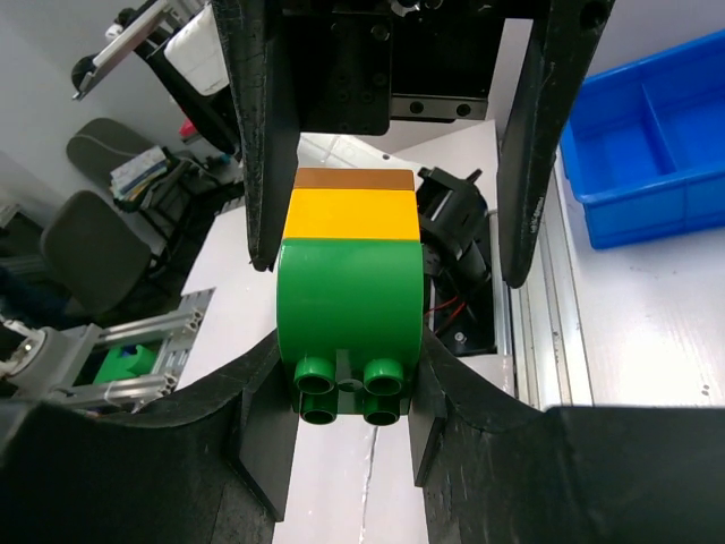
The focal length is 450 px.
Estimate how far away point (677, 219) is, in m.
0.421
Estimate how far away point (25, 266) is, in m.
2.170
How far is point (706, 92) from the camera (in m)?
0.499
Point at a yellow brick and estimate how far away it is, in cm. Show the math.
Pixel: (351, 214)
Edge pixels: (288, 213), (416, 215)
Size in the image = sqrt((416 - 288)**2 + (215 - 213)**2) = 128 px
Actual size ~ 3.1 cm
Depth = focal length * actual size / size in the image = 450 * 3.1 / 128 = 10.9 cm
